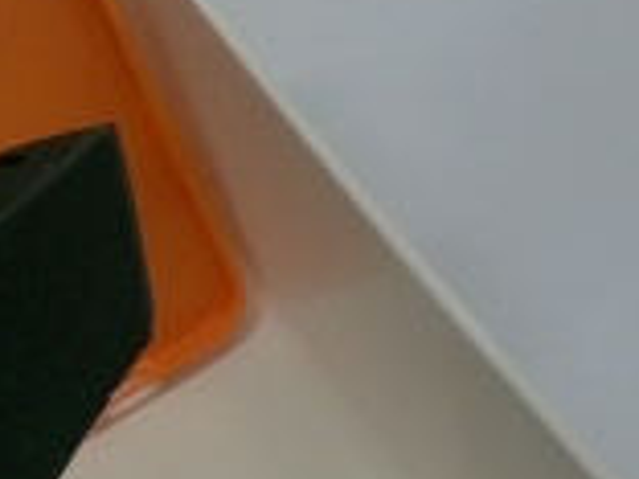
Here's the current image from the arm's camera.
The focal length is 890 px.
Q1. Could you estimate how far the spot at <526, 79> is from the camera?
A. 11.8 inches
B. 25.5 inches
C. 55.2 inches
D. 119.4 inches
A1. A. 11.8 inches

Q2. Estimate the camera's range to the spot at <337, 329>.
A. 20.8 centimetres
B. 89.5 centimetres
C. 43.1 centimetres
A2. A. 20.8 centimetres

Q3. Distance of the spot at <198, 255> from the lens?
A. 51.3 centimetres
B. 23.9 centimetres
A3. B. 23.9 centimetres

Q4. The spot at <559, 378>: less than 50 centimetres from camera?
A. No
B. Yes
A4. B. Yes

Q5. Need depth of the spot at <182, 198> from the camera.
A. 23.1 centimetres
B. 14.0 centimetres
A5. A. 23.1 centimetres

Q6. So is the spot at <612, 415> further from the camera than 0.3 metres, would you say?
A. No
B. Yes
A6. A. No

